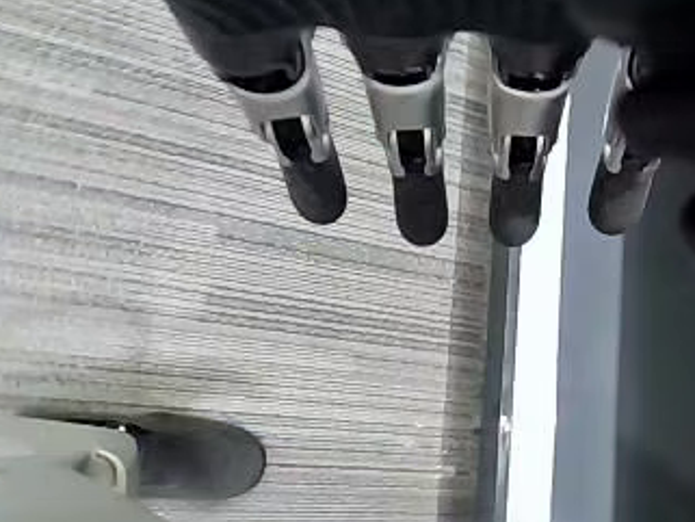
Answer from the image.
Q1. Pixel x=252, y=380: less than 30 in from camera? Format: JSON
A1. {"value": true}

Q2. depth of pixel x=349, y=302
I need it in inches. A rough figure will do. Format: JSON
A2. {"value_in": 22}

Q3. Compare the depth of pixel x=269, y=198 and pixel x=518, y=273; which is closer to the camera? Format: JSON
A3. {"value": "pixel x=518, y=273"}

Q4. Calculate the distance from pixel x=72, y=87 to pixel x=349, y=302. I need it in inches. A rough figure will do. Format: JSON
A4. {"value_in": 10}

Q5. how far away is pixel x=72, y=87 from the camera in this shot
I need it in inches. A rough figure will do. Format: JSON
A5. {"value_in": 22}

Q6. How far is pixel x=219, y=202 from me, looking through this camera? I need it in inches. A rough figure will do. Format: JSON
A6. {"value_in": 22}

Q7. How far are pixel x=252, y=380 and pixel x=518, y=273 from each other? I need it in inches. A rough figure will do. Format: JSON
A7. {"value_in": 9}

